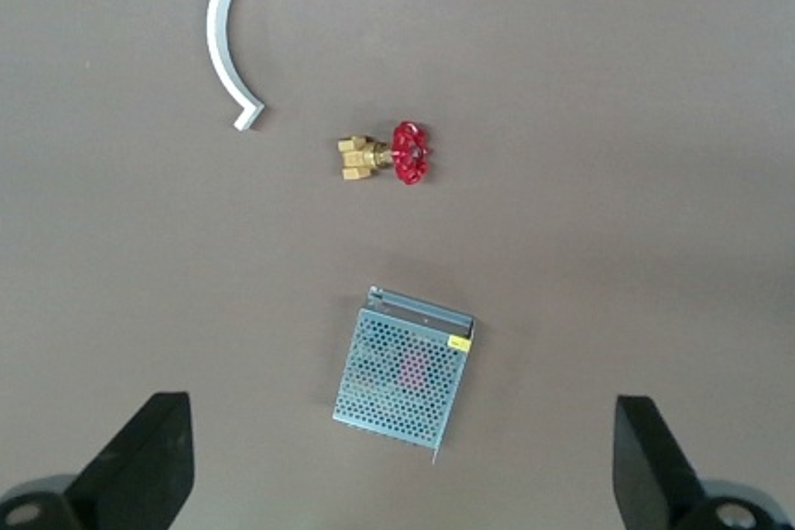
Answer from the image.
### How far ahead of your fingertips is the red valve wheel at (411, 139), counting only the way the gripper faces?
about 17 in

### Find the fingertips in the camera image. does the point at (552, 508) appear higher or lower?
lower

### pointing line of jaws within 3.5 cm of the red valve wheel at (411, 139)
no

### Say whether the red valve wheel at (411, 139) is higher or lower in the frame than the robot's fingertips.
higher

